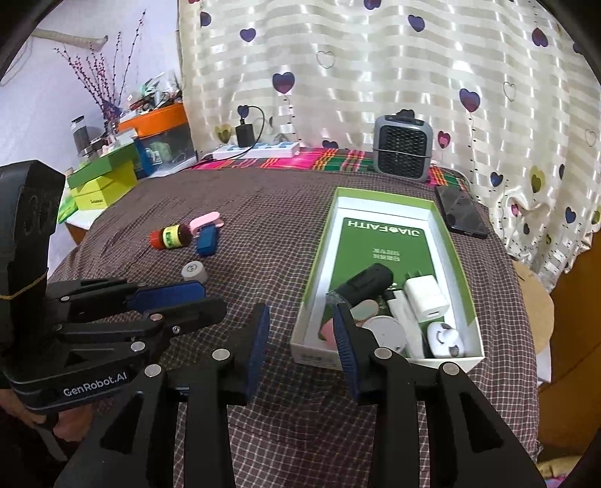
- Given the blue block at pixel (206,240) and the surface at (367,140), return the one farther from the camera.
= surface at (367,140)
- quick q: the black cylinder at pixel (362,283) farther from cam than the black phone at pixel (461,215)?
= No
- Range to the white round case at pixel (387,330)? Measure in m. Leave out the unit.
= 0.136
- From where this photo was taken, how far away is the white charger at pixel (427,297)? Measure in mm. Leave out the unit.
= 165
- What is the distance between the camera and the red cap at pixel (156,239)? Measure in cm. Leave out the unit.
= 25.8
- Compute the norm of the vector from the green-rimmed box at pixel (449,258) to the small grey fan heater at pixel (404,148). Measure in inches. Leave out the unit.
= 9.1
